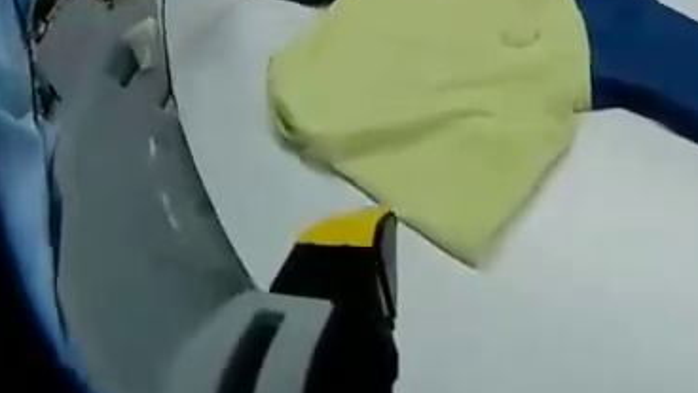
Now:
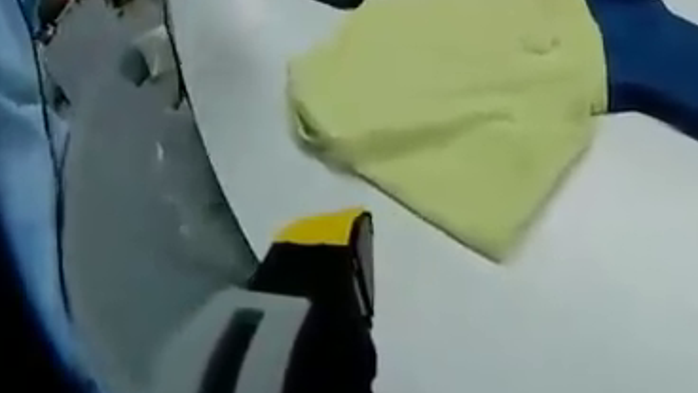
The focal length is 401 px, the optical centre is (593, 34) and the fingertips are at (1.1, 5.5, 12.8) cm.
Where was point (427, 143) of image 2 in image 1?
[405, 140]
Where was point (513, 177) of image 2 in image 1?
[492, 176]
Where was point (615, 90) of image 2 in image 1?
[599, 85]
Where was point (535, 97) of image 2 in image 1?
[517, 93]
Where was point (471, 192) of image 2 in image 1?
[449, 192]
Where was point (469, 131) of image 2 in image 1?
[448, 128]
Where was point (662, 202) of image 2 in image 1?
[646, 203]
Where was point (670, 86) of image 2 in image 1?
[656, 81]
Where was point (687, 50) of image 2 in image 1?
[675, 43]
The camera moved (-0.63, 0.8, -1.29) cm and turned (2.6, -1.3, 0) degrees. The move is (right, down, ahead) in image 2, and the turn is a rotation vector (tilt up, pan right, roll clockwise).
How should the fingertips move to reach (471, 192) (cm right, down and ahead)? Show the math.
Same point in image 1: (449, 192)
Lens distortion: too large to triangulate
Depth by eye ≈ 25.0 cm
Right of the camera ≈ -8.3 cm
Down from the camera ≈ 10.7 cm
Offset = (right, down, depth) - fingertips = (-8.3, 10.7, 25.0) - (1.1, 5.5, 12.8) = (-9.4, 5.2, 12.2) cm
Is that point where the fingertips would close? no
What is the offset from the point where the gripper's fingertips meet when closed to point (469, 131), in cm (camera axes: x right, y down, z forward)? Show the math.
Same point in image 1: (448, 128)
Lens distortion: small
Corrected for the turn = (448, 128) rotated by (-2.6, 1.3, 0) degrees = (457, 147)
Disparity in y = 147 - 131 = 16 px
Pixels from centre = 147 - 34 = 113 px
Depth = (focal length · move down - pixels from centre · move ahead) / disparity = (401 · 0.8 - 113 · (-1.29)) / 16 = (320.8 - (-145.77)) / 16 = 466.57 / 16 = 29.2 cm
Right of the camera ≈ -9.6 cm
Down from the camera ≈ 7.5 cm
Offset = (right, down, depth) - fingertips = (-9.6, 7.5, 29.2) - (1.1, 5.5, 12.8) = (-10.7, 2.0, 16.4) cm
Is that point where the fingertips would close? no
